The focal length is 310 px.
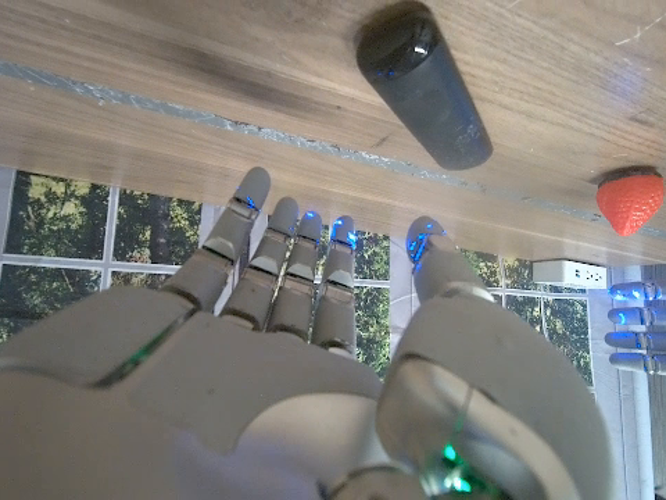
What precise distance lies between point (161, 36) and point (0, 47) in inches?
4.36

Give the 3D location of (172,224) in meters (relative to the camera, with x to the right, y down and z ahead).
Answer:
(-0.239, -0.035, 0.466)

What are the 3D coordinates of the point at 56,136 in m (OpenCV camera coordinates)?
(-0.265, -0.099, 0.303)

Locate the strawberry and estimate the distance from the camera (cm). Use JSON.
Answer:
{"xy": [630, 199], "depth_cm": 24.9}

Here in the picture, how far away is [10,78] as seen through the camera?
0.729 feet

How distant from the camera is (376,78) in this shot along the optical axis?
155mm

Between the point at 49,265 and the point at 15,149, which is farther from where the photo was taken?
the point at 49,265

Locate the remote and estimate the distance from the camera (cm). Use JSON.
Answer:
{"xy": [425, 85], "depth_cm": 15.7}

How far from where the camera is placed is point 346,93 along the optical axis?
0.657 feet

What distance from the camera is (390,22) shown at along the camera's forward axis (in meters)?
0.15

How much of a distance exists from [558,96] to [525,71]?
33 mm

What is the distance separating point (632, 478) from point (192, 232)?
1.01 meters

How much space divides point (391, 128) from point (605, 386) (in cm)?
84.4

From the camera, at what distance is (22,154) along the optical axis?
35.9cm

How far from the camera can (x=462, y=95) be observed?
17.3cm

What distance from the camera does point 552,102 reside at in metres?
0.19

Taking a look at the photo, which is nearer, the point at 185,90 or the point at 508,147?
the point at 185,90

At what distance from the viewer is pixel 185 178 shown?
1.263 feet

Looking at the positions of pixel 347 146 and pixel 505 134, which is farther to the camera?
pixel 347 146
